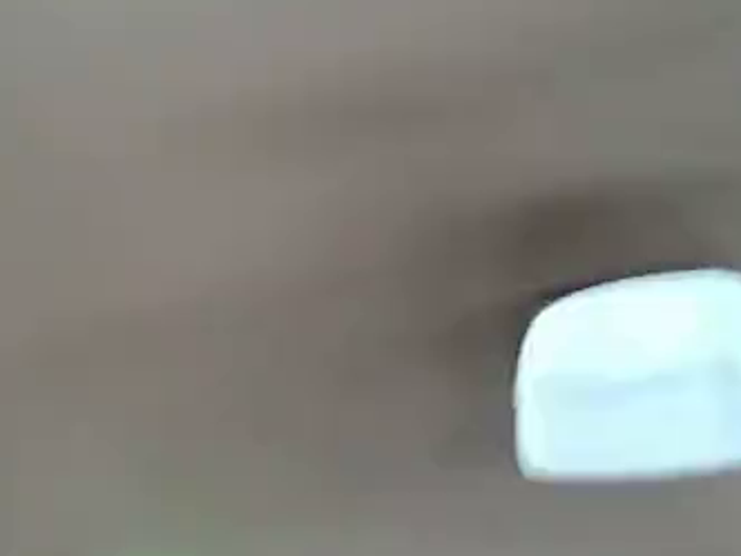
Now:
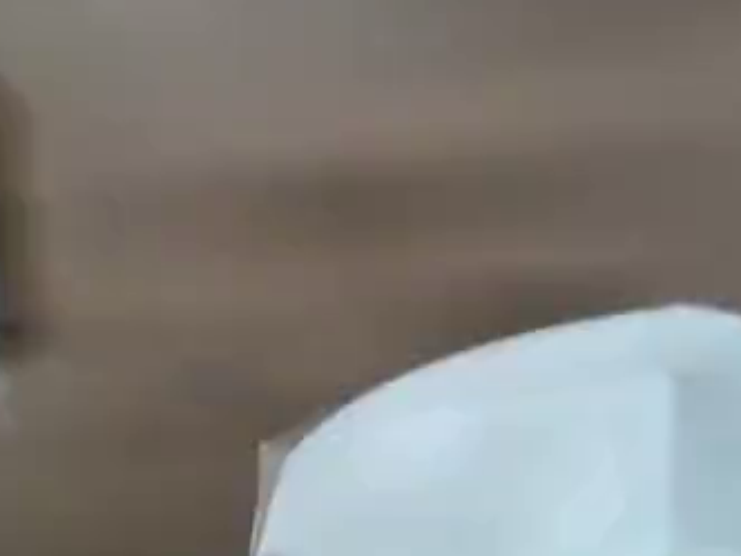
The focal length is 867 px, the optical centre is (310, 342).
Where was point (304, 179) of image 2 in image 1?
out of view
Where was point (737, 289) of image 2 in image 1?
out of view
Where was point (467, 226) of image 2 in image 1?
out of view
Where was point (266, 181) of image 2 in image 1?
out of view
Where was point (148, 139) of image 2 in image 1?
out of view
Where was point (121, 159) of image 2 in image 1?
out of view
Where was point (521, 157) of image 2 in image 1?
out of view
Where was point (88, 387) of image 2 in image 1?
out of view
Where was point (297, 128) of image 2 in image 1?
out of view
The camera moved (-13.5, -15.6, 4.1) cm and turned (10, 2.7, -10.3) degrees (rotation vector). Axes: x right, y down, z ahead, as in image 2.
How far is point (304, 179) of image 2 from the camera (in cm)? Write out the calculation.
In image 1: out of view, so can't triangulate
Depth ≈ 32.4 cm
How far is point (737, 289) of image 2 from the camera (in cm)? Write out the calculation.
In image 1: out of view, so can't triangulate
Depth ≈ 33.5 cm
